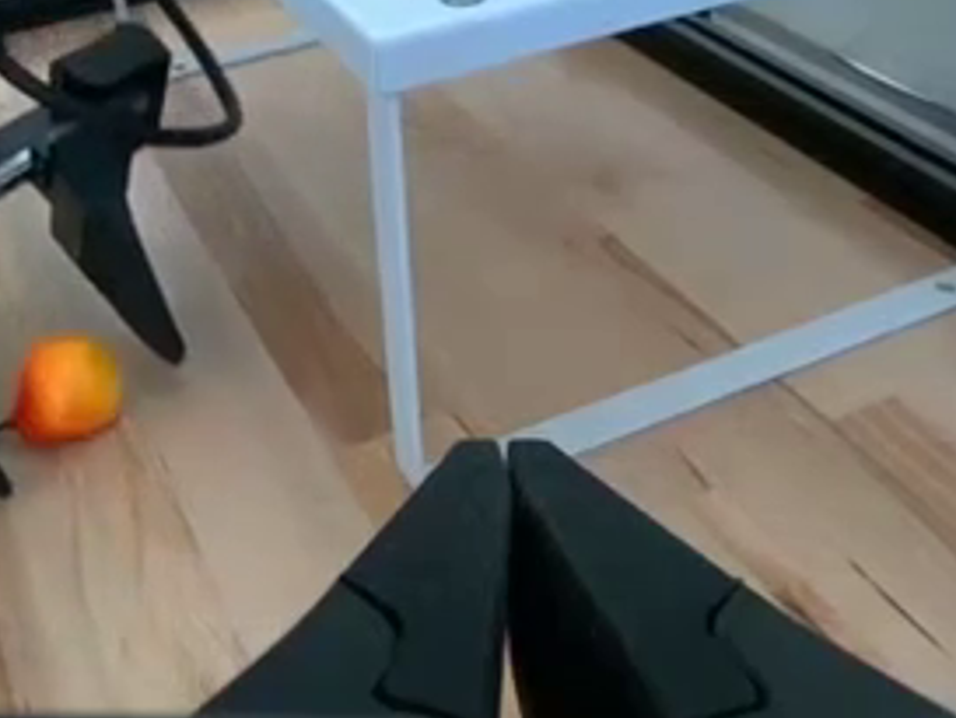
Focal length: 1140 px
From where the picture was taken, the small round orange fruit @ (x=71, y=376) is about thirteen inches away.
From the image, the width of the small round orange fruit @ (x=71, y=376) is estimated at one inch.
